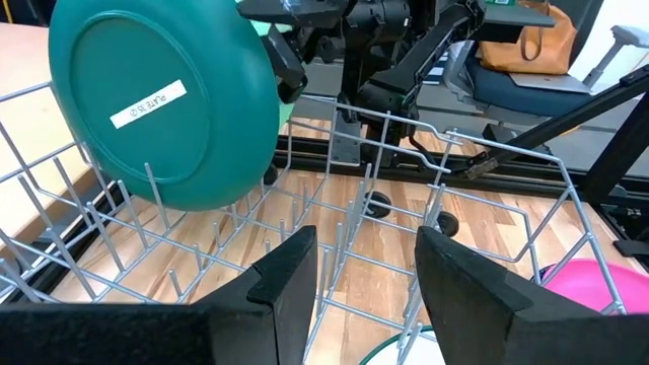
**Give me the range from the camera to point (78, 247). Answer in m.**
Maybe 0.39m.

**How far off is point (100, 287) from whoever took this picture in m?**
Depth: 0.36m.

**Tell me how far into the scene point (501, 57) sits, measured from the camera. Answer in m.**
Maybe 1.33m.

